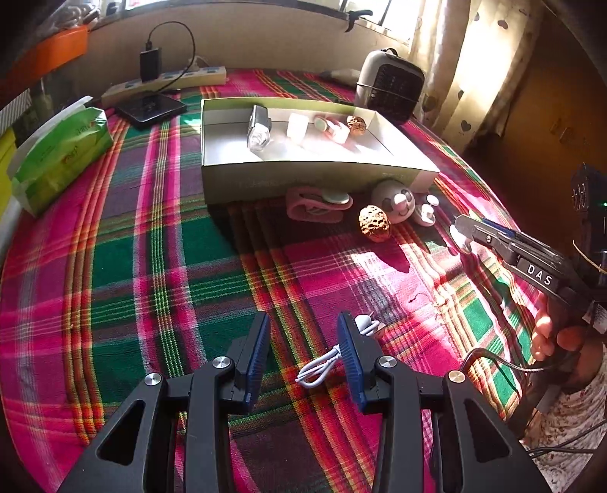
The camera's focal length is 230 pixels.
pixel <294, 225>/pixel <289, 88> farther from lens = pixel <289, 88>
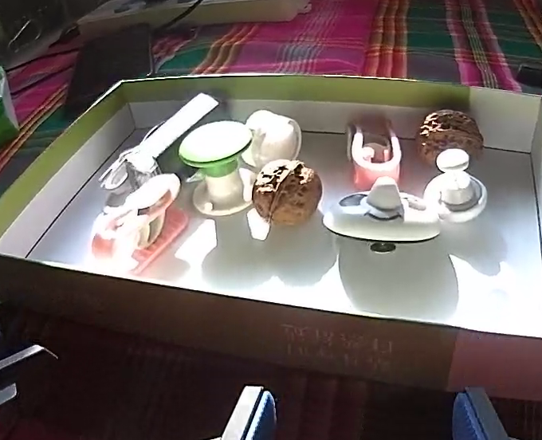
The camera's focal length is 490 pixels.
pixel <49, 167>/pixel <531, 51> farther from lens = pixel <531, 51>
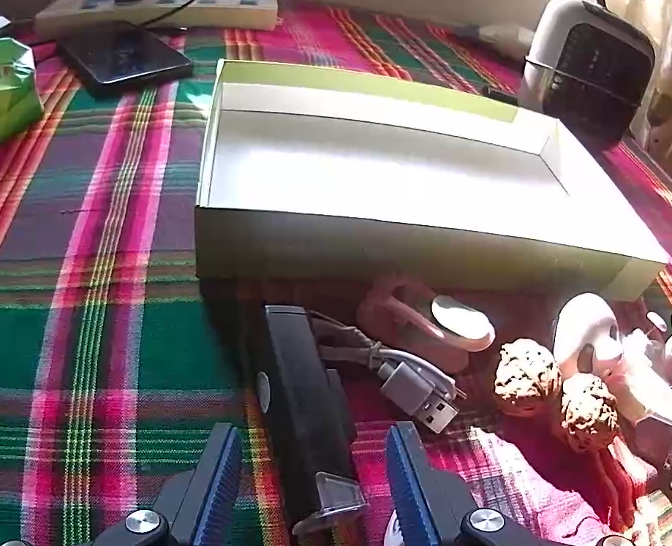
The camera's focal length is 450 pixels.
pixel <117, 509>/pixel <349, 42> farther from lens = pixel <349, 42>
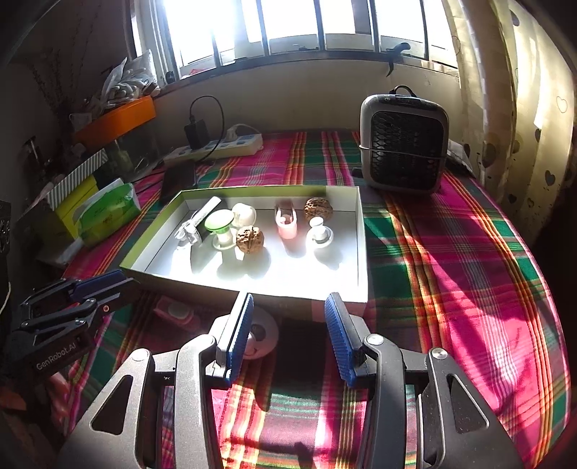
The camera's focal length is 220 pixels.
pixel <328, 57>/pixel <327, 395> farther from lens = pixel <328, 57>
